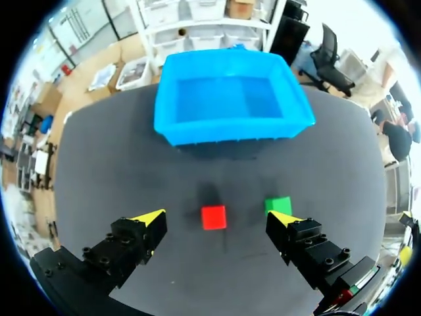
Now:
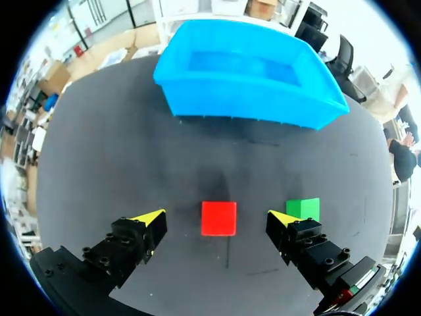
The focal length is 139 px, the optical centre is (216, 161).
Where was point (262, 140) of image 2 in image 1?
[242, 156]
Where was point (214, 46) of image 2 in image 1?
[196, 73]
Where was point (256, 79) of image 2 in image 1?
[228, 119]
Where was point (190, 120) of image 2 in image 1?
[185, 148]
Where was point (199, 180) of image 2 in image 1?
[198, 192]
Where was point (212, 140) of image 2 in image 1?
[204, 162]
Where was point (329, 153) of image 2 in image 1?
[304, 155]
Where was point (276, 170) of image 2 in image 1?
[255, 178]
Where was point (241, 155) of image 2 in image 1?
[226, 170]
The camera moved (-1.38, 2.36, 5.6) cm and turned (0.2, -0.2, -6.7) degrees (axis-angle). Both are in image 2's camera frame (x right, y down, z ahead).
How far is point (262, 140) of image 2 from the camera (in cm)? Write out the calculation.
Same point in image 1: (242, 156)
Lens distortion: small
Corrected for the turn = (242, 156) rotated by (-0.2, 0.2, 6.7) degrees = (243, 160)
Shift in y = 160 - 140 = 20 px
Pixels from centre = 160 - 161 = -1 px
Depth = (focal length * move down - pixels from centre * move ahead) / shift = (139 * 2.36 - (-1) * 5.6) / 20 = (328.04 - (-5.6)) / 20 = 333.64 / 20 = 16.7 cm
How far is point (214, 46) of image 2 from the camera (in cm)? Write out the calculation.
Same point in image 1: (196, 73)
Lens distortion: too large to triangulate
Depth ~ 18.8 cm
